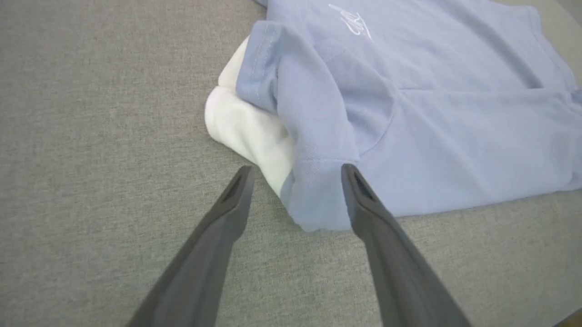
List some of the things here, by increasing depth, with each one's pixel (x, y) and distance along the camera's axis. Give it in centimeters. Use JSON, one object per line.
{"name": "white cloth", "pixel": [258, 136], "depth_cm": 14.2}
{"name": "light blue shirt", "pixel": [440, 105], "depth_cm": 18.8}

